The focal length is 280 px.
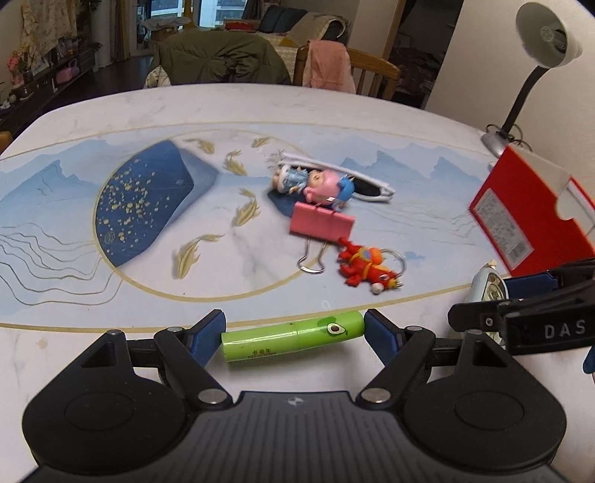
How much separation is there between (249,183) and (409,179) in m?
0.21

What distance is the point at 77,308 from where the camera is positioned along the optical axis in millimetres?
157

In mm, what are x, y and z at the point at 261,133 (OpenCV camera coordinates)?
(-43, -149, 344)

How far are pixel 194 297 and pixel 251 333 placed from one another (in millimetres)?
68

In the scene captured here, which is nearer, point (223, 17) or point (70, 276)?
point (70, 276)

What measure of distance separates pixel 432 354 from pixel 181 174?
272mm

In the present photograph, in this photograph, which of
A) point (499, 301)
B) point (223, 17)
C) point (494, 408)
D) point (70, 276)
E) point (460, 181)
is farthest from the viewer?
point (223, 17)

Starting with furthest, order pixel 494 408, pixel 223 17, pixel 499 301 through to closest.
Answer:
pixel 223 17 → pixel 499 301 → pixel 494 408

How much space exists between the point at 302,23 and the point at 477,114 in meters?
1.79

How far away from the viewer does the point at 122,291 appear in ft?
0.57

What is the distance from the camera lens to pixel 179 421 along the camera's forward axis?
1.89 inches

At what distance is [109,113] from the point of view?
13.69 inches

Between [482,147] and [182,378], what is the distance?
0.72 metres

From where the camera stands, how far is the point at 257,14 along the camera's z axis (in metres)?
3.25

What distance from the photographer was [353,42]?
5.223 feet

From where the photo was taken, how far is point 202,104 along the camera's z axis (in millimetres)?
388

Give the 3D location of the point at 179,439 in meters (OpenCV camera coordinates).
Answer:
(-0.024, 0.040, 0.044)

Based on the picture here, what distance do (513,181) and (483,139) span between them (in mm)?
426

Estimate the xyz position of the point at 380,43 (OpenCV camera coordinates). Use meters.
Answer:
(0.646, -1.538, 1.613)

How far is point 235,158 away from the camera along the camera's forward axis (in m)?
0.30

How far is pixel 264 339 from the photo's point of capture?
13.5 centimetres

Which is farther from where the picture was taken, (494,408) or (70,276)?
(70,276)
